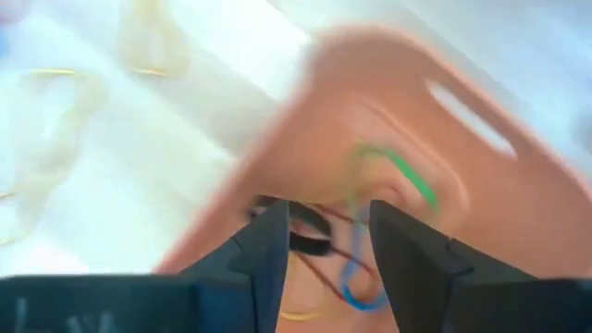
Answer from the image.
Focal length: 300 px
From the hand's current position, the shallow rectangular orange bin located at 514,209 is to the right.
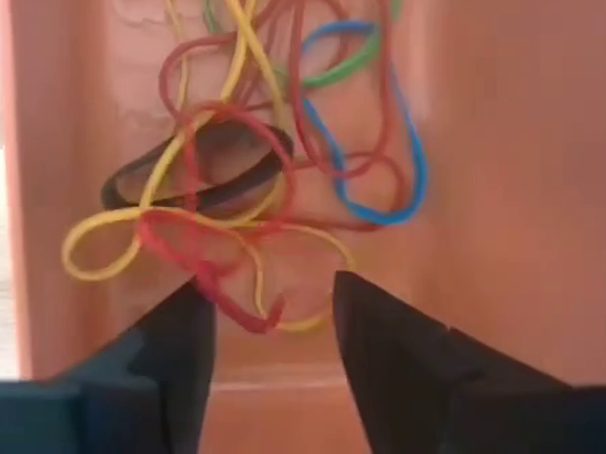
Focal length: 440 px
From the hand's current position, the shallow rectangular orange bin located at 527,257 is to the right.
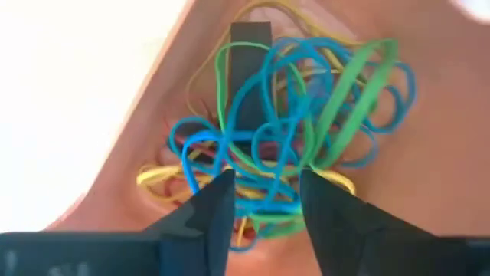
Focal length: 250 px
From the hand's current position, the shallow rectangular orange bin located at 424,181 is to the right.
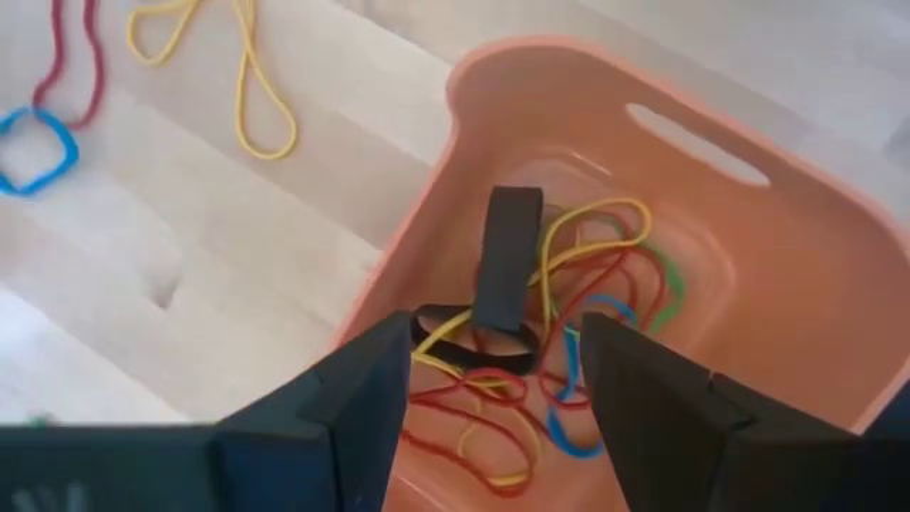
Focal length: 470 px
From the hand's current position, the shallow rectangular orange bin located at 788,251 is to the right.
